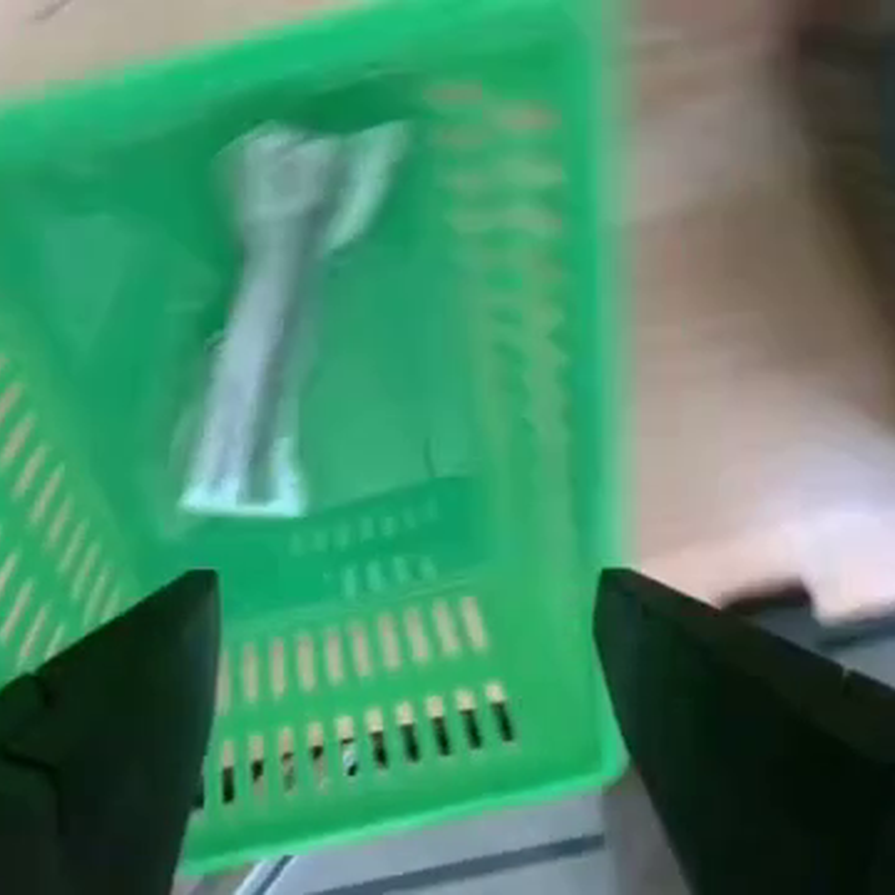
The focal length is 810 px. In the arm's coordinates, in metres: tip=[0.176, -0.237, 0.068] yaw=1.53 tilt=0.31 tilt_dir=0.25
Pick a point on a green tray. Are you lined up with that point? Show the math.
Green tray: at (533, 371)
Going straight down, the gripper lands at: (350, 352)
Gap right in the image ≈ 0.026 m
Gap up in the image ≈ 0.013 m, ignoring height (the point only appears below the landing spot because of the viewpoint)
Image right, in the arm's axes = (cos(yaw), sin(yaw)) = (cos(1.53), sin(1.53)) = (0.041, 0.999)
Image up, in the arm's axes = (-sin(yaw), cos(yaw)) = (-0.999, 0.041)
Move = gap right * image right + gap up * image up = 0.026 * (0.041, 0.999) + 0.013 * (-0.999, 0.041) = (-0.012, 0.027) m
Target = tip + move = (0.176, -0.237) + (-0.012, 0.027) = (0.164, -0.210) m
Distance to move = sqrt((-0.012)^2 + 0.027^2) = 0.030 m
Lined up (within 0.02 m)? 0.030 >= 0.02, so no
